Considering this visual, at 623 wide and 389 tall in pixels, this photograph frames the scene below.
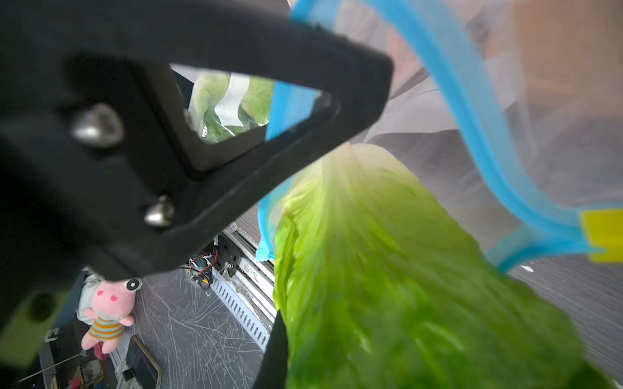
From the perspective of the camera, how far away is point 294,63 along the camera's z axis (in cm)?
4.6

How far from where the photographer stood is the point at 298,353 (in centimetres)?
6.8

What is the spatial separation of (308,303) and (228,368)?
50.5 cm

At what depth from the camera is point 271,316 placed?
41.9cm

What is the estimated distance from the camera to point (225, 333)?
0.47m

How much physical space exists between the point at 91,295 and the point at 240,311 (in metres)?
0.51

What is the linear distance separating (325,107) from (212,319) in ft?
1.82

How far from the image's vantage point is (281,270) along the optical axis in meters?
0.10

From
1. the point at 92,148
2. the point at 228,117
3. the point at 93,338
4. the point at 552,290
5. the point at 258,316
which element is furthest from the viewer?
the point at 93,338

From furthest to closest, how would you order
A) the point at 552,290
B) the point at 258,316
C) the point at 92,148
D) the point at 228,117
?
the point at 258,316
the point at 228,117
the point at 552,290
the point at 92,148

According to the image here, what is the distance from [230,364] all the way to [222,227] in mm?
521

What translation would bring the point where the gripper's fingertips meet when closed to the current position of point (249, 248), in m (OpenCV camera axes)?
(-0.108, 0.053, 0.370)

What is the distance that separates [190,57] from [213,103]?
0.41 meters

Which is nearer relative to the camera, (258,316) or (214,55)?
(214,55)

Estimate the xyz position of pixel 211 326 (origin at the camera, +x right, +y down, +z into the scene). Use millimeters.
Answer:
(-199, 274, 491)

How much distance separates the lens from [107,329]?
631 millimetres

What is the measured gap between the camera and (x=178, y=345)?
21.24 inches

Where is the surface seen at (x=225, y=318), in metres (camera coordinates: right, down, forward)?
(-0.160, 0.247, 0.473)

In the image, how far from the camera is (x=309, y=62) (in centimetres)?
4.7

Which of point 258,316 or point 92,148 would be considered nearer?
point 92,148

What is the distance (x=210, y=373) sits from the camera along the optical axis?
48.0 centimetres

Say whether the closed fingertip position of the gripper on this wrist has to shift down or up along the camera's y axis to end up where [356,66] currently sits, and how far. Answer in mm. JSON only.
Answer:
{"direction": "up", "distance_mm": 78}

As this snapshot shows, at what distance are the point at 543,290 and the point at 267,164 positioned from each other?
1.141 ft

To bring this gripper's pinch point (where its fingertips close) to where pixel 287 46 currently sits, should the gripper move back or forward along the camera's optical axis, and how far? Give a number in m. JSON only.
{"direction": "back", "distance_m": 0.051}

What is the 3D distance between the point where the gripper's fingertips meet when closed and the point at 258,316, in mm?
389

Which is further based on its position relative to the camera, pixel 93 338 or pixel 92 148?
pixel 93 338

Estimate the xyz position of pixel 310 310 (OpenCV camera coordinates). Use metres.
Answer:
(0.004, 0.038, 0.077)
